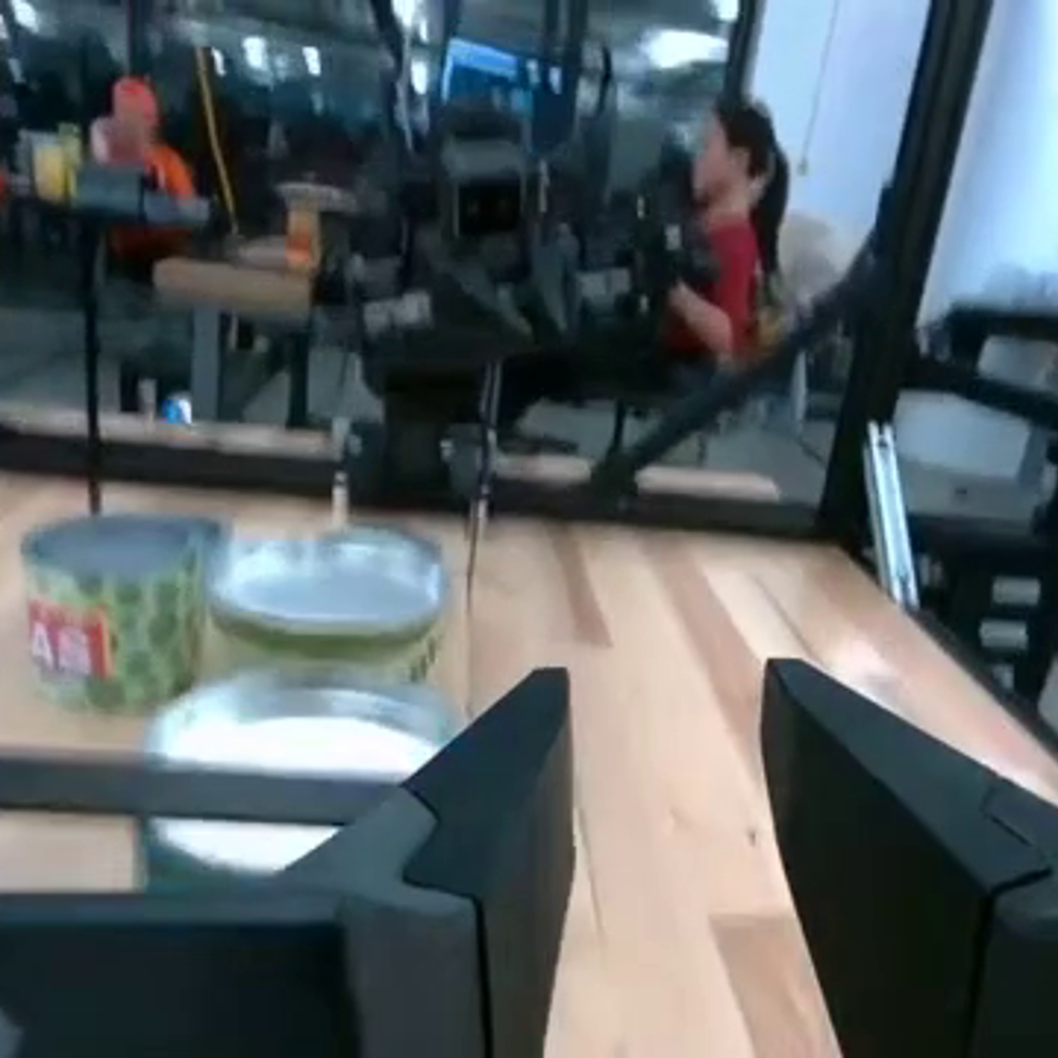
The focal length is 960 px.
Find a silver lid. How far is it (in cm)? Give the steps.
Pixel: (354, 583)
Endpoints: (213, 581), (445, 581)
Span in pixels = 445 − 213 = 232 px
True span ≈ 6.6 cm
Depth = focal length × true span / span in pixels = 960 × 6.6 / 232 = 27.3 cm
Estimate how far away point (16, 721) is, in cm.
34.9
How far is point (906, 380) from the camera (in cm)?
80.5
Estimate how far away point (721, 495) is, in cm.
84.7
